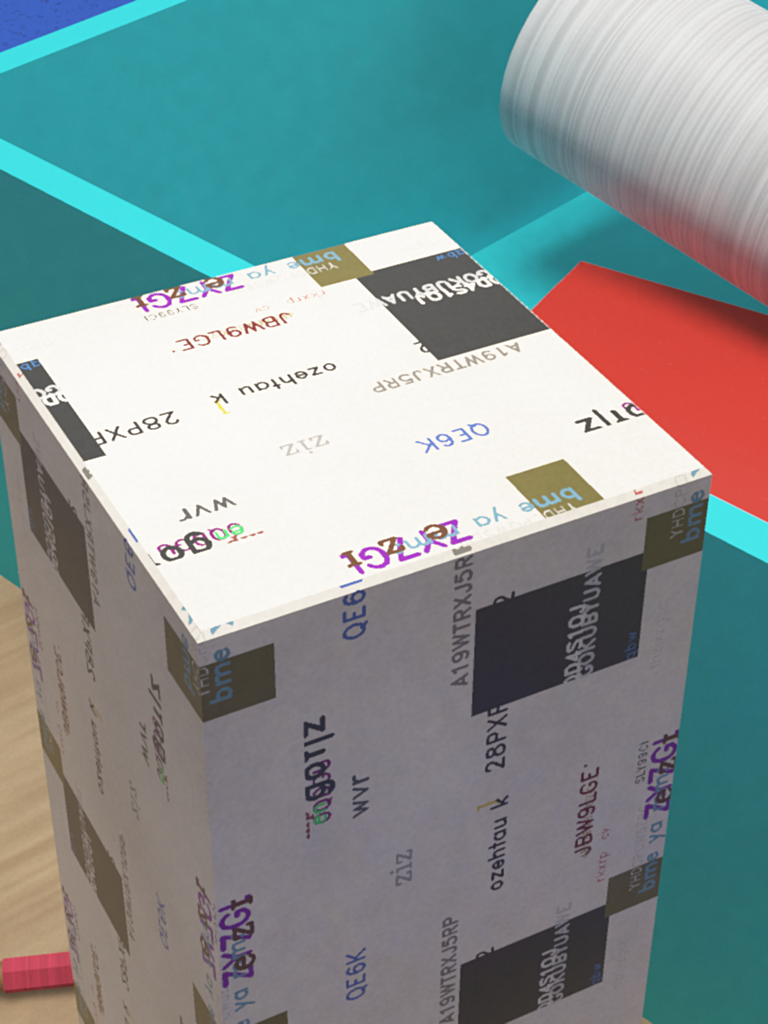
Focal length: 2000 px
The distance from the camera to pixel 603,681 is 0.247 m.
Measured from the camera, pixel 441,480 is 0.232 m away.
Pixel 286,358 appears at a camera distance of 0.253 m.
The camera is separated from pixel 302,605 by 0.215 m.
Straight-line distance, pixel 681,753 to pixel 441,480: 0.132 m.
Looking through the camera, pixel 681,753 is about 0.348 m away.
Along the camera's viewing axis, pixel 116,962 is 0.297 m out.
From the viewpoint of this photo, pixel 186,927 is 0.251 m away.
